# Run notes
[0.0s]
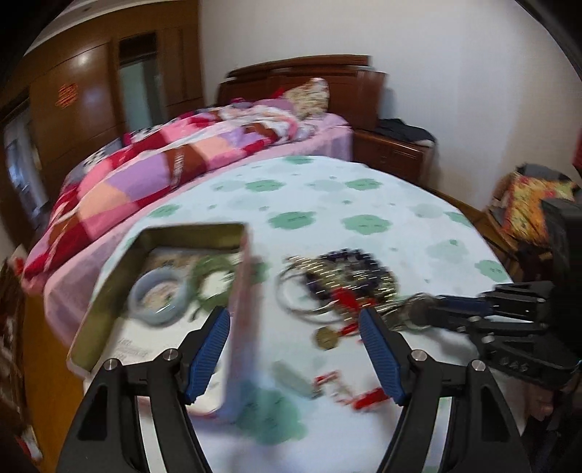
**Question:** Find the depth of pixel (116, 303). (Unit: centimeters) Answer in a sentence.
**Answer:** From the viewpoint of this photo, pixel (116, 303) is 18.5 centimetres away.

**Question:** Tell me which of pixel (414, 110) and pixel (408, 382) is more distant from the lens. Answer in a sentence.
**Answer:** Seen from the camera, of pixel (414, 110) and pixel (408, 382) the further one is pixel (414, 110).

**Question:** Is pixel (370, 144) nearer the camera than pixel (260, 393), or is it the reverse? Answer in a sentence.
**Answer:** Of the two, pixel (370, 144) and pixel (260, 393), the one nearest the camera is pixel (260, 393).

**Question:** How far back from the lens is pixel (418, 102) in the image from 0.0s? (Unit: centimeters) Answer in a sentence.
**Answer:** Pixel (418, 102) in the image from 0.0s lies at roughly 118.7 centimetres from the camera.

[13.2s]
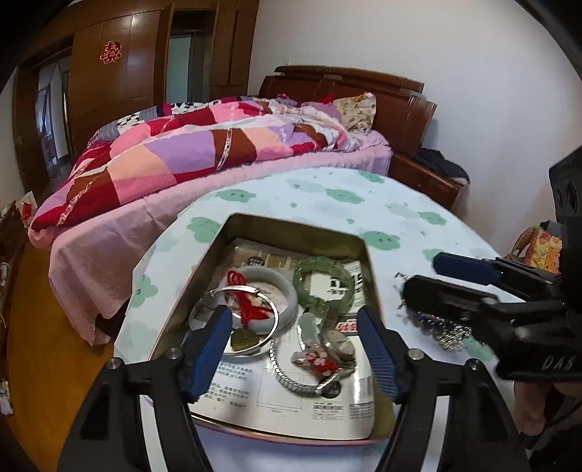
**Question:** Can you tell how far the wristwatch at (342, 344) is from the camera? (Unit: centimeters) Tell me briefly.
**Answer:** The wristwatch at (342, 344) sits 16.4 centimetres from the camera.

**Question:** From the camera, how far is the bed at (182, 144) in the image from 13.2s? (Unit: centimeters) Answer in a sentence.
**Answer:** The camera is separated from the bed at (182, 144) in the image from 13.2s by 66.2 centimetres.

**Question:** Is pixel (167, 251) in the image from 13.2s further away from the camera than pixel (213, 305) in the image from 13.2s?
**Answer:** Yes.

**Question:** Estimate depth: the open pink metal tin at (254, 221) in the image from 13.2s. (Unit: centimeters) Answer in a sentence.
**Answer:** By my estimate, the open pink metal tin at (254, 221) in the image from 13.2s is 24.1 centimetres from the camera.

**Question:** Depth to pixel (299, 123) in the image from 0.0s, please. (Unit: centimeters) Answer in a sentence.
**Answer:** Pixel (299, 123) in the image from 0.0s lies at roughly 116.2 centimetres from the camera.

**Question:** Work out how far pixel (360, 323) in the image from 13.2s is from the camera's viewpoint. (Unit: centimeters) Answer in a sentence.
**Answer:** The distance from the camera to pixel (360, 323) in the image from 13.2s is 11.1 centimetres.

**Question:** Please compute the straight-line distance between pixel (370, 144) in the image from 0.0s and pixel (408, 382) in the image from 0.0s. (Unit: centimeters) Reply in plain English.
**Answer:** Straight-line distance, pixel (370, 144) in the image from 0.0s to pixel (408, 382) in the image from 0.0s: 154.7 centimetres.

